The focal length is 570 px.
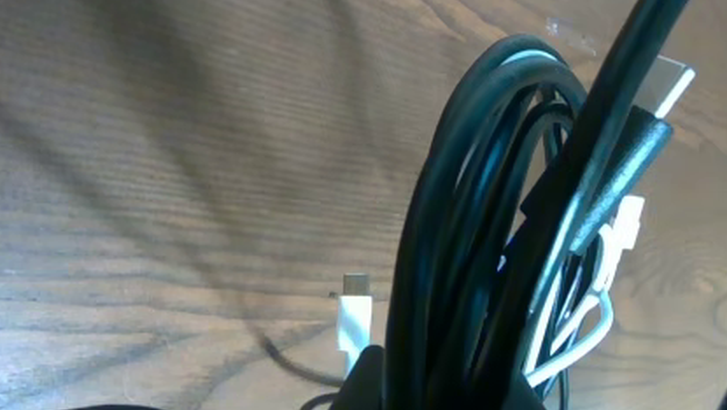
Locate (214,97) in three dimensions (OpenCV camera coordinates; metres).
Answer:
(-0.066, -0.049, 0.264)

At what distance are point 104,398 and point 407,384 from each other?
20.4 centimetres

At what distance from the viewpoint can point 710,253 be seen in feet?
2.342

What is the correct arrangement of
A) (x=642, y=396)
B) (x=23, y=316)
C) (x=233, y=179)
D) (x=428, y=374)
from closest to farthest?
(x=428, y=374) < (x=23, y=316) < (x=233, y=179) < (x=642, y=396)

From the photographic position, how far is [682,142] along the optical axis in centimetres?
63.4

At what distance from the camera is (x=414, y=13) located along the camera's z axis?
0.340m

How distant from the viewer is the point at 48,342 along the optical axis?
0.754ft

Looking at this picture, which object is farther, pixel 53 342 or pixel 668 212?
pixel 668 212

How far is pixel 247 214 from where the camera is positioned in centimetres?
27.8

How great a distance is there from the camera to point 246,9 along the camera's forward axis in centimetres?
27.2

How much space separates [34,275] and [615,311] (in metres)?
0.487

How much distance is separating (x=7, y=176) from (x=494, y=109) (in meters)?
0.192

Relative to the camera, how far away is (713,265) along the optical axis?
721mm

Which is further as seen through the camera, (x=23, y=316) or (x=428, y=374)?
(x=23, y=316)

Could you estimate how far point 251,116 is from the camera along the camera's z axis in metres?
0.277

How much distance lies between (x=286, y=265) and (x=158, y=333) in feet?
0.215

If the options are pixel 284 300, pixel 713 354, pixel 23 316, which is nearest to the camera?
pixel 23 316

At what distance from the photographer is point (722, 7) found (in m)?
0.714

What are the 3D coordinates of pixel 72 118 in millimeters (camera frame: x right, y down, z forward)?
(-109, -33, 230)

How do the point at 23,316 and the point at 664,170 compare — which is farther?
the point at 664,170

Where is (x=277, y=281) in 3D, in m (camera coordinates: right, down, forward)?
(-0.041, 0.037, 0.290)

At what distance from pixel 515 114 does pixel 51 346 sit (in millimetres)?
206

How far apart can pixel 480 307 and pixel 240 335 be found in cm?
21.1
